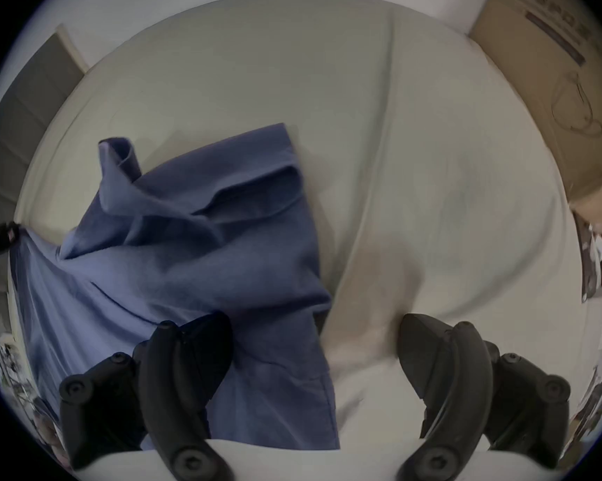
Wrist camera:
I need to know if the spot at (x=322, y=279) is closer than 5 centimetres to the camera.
no
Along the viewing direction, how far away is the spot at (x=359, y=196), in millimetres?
It's 97 millimetres away.
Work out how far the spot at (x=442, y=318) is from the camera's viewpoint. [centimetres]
About 8.5 centimetres from the camera.
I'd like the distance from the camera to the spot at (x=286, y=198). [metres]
0.098 metres or so.
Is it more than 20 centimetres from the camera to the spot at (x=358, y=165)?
no
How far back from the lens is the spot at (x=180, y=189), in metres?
Around 0.101 metres.
